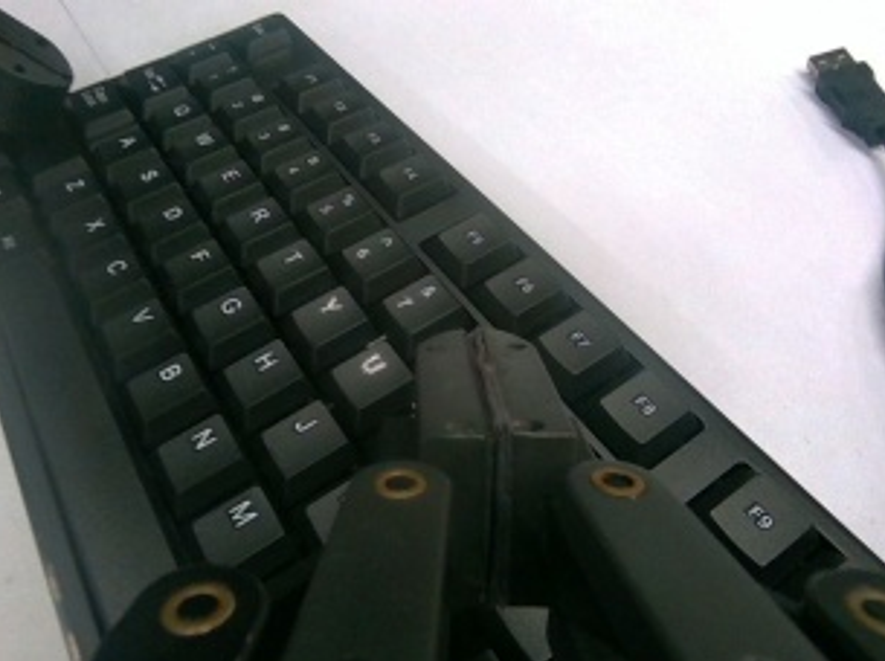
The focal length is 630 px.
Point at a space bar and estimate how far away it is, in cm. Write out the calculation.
Position in the image: (117, 540)
Opposite edges: (41, 450), (115, 425)
Apparent size = √((115 - 41)² + (450 - 425)²) = 78 px
True size ≈ 1.6 cm
Depth = focal length · true size / apparent size = 630 · 1.6 / 78 = 12.9 cm
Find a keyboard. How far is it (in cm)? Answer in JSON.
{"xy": [221, 250], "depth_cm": 16.5}
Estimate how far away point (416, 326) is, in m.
0.140
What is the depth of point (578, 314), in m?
0.139
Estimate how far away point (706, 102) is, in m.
0.220
